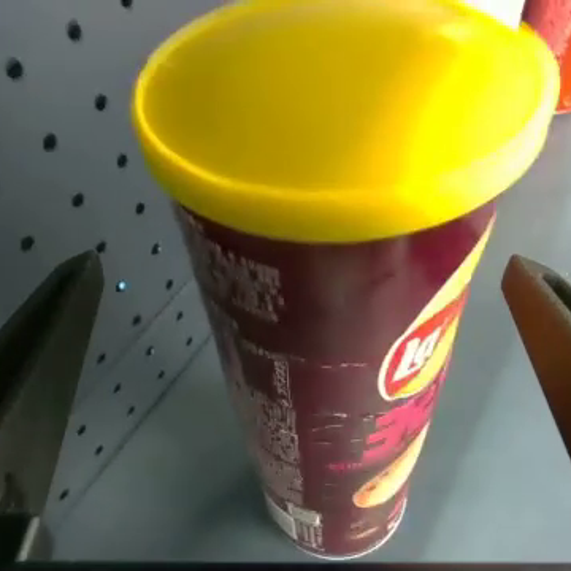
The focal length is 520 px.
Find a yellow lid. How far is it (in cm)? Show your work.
Location: (343, 116)
Edges: (135, 121), (548, 121)
Apparent size = 548 - 135 = 413 px
Real size ≈ 6.5 cm
Distance = focal length * real size / apparent size = 520 * 6.5 / 413 = 8.2 cm
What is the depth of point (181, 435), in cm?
27.6
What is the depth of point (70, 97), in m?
0.187
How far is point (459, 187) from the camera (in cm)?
7.5
